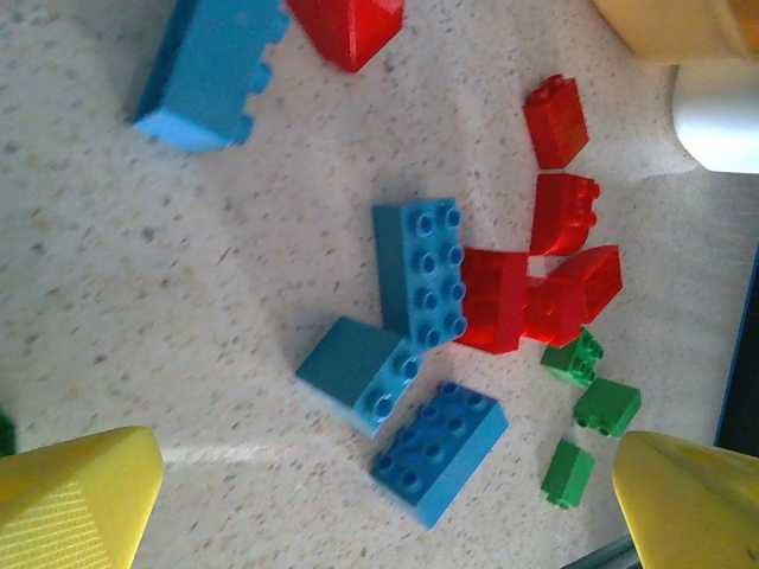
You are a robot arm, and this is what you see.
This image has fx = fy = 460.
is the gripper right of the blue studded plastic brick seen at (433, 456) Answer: No
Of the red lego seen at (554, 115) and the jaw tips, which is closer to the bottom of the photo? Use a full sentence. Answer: The jaw tips are nearer the bottom of the photo than the red lego seen at (554, 115).
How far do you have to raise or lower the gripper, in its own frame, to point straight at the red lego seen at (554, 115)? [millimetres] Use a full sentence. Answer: On the wrist cam picture, the red lego seen at (554, 115) is away from where the fingers aim, vertically, by 42 millimetres up.
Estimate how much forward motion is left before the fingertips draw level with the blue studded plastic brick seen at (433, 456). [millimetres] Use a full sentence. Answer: Ignoring sideways offset, the blue studded plastic brick seen at (433, 456) is ahead of the fingertips along the gripper's axis by 77 millimetres.
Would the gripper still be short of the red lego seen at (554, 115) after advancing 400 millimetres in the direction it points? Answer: No
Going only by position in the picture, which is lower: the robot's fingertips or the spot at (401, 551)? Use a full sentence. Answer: The spot at (401, 551) is lower in the picture.
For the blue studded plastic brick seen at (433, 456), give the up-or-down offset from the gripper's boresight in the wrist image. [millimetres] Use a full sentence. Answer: In the eye-in-hand camera, the up/down gap between the gripper's aim and the blue studded plastic brick seen at (433, 456) is 85 millimetres down.
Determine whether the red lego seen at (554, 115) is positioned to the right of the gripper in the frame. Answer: Yes
